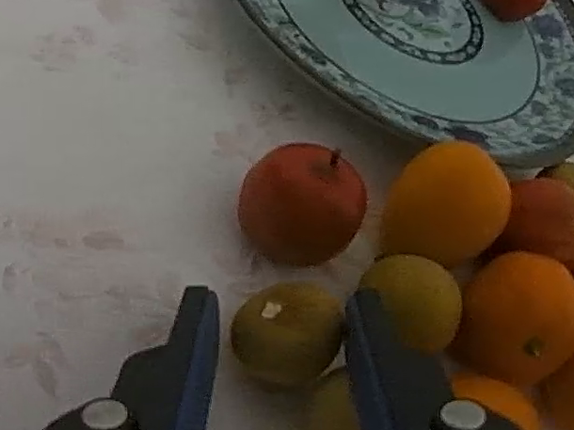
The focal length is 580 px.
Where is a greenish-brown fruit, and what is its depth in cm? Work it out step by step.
Location: (286, 331)
Opposite edges: (286, 281), (286, 390)
Apparent span = 390 - 281 = 109 px
Actual span ≈ 2.4 cm
Distance from the camera = focal length · actual span / apparent span = 580 · 2.4 / 109 = 12.8 cm
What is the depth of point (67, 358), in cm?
11.9
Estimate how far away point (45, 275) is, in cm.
12.8
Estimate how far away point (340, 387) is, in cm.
11.7
